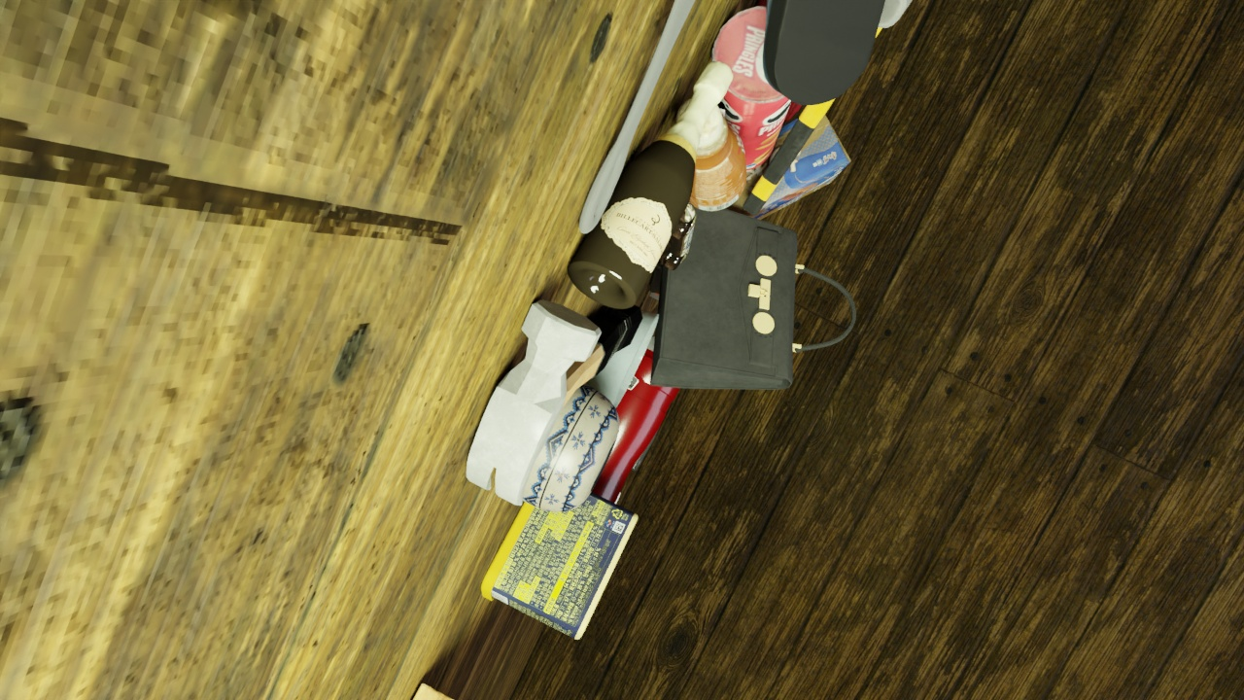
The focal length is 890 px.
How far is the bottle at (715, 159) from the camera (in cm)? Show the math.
Edges: (721, 109), (710, 211)
True size: about 8.0 cm
Size in the image = sqrt((721 - 710)^2 + (211 - 109)^2) = 103 px
Distance = focal length * true size / size in the image = 890 * 8.0 / 103 = 69.1 cm
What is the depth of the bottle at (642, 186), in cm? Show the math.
Edges: (719, 62), (598, 304)
True size: about 17.0 cm
Size in the image = sqrt((719 - 598)^2 + (304 - 62)^2) = 271 px
Distance = focal length * true size / size in the image = 890 * 17.0 / 271 = 55.8 cm
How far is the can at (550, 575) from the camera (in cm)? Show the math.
Edges: (593, 496), (535, 619)
True size: about 13.3 cm
Size in the image = sqrt((593 - 535)^2 + (619 - 496)^2) = 136 px
Distance = focal length * true size / size in the image = 890 * 13.3 / 136 = 87.0 cm
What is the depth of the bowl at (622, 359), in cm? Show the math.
Edges: (658, 314), (598, 392)
True size: about 9.4 cm
Size in the image = sqrt((658 - 598)^2 + (392 - 314)^2) = 98 px
Distance = focal length * true size / size in the image = 890 * 9.4 / 98 = 85.4 cm
